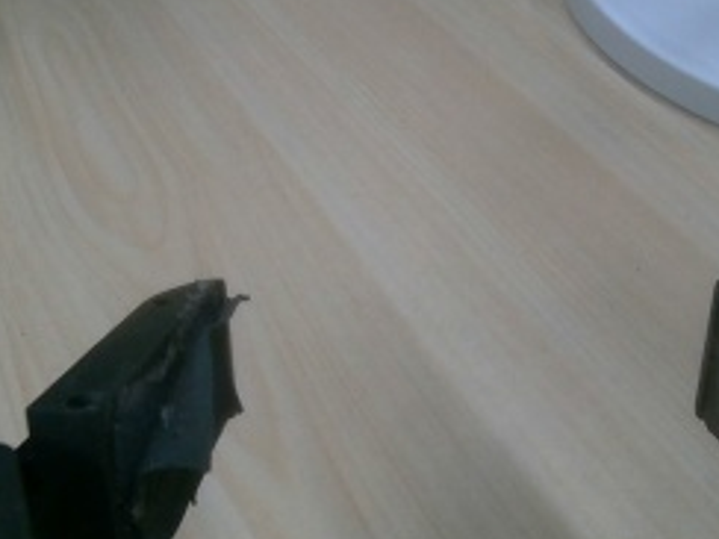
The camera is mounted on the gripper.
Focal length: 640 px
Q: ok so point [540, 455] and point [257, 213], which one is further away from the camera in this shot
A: point [257, 213]
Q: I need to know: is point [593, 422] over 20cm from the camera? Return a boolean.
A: False
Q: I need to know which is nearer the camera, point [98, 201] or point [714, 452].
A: point [714, 452]
